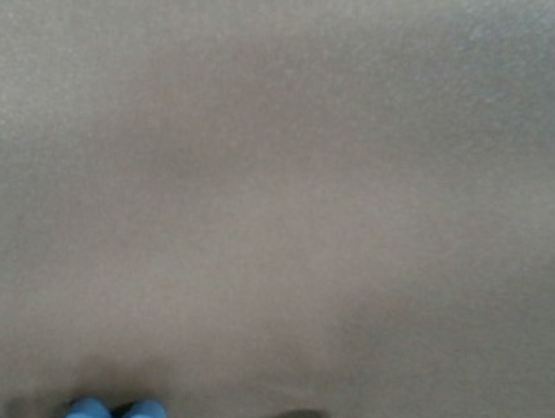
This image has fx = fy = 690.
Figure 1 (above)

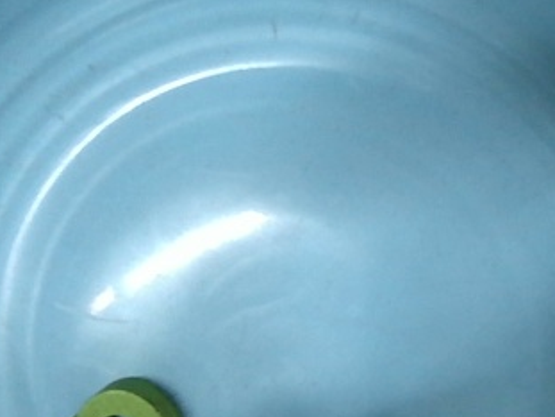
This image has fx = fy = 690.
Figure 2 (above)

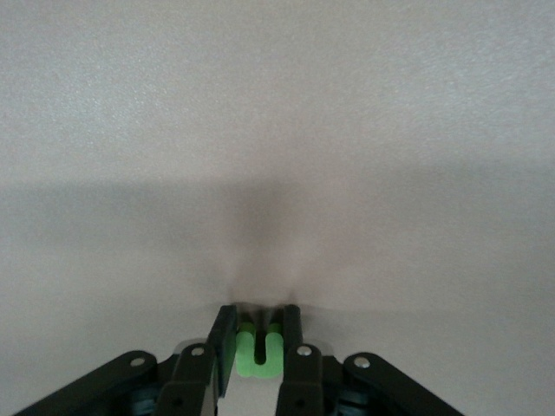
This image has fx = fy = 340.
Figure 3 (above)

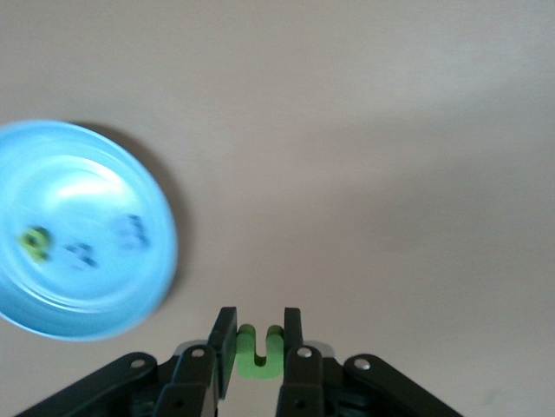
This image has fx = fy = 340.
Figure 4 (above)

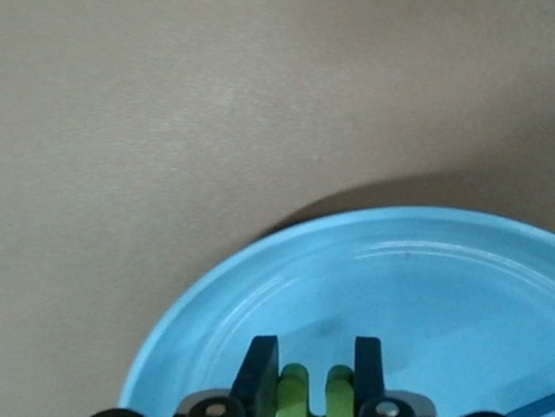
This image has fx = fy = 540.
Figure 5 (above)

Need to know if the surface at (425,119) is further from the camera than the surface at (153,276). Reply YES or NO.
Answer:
NO.
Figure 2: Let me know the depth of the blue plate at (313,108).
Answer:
6.0 inches.
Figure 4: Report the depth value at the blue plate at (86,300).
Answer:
12.8 inches.
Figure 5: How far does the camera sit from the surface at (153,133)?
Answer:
7.4 inches.
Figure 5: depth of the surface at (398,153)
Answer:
6.8 inches.
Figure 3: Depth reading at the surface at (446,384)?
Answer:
6.3 inches.
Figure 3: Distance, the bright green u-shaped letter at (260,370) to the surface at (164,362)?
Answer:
1.7 inches.
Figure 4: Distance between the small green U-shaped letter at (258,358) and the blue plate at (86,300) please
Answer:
9.9 inches.
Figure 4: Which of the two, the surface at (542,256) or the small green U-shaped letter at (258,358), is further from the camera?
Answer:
The surface at (542,256).
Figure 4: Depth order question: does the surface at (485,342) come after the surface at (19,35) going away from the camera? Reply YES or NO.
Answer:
YES.
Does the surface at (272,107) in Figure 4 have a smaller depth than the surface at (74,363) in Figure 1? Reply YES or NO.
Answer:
NO.
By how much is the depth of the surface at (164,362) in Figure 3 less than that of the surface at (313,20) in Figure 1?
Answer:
0.8 inches.
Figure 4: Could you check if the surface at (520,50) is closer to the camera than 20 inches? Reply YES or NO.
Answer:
YES.
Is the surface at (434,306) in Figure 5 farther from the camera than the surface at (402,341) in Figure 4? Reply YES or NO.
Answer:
NO.
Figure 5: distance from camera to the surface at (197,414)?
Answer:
4.8 inches.
